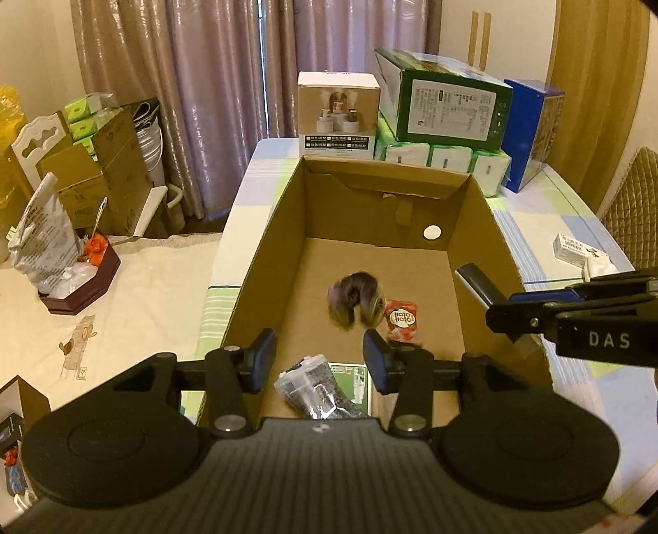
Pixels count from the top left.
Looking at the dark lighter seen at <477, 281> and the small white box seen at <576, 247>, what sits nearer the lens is the dark lighter.
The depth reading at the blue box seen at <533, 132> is 0.451 m.
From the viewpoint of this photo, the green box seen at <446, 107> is 0.421 m away.
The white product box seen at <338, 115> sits 0.465 m from the camera.
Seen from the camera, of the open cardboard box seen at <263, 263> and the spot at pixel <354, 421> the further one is the open cardboard box seen at <263, 263>.
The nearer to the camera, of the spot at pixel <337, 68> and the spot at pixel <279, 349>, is the spot at pixel <279, 349>.
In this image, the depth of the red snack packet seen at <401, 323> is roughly 0.321 m.
